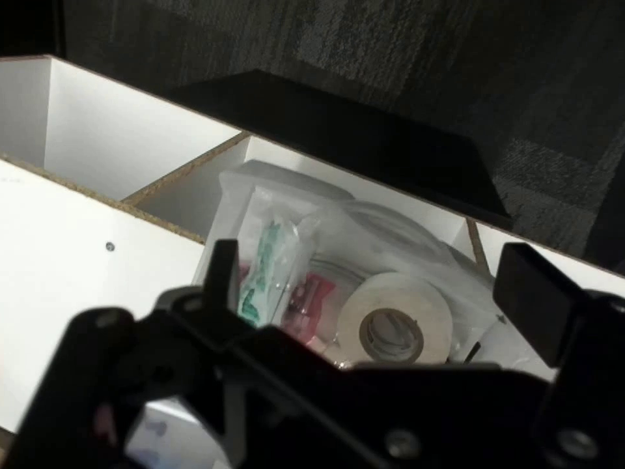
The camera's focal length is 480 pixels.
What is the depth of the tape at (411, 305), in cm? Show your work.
True span ≈ 4.9 cm
Edges: (337, 319), (452, 317)
Span in the image = sqrt((452 - 337)^2 + (319 - 317)^2) = 115 px
Distance = focal length * true span / span in the image = 480 * 4.9 / 115 = 20.5 cm
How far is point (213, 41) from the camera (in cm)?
109.1
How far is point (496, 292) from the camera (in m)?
0.162
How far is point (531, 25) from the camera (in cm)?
91.7
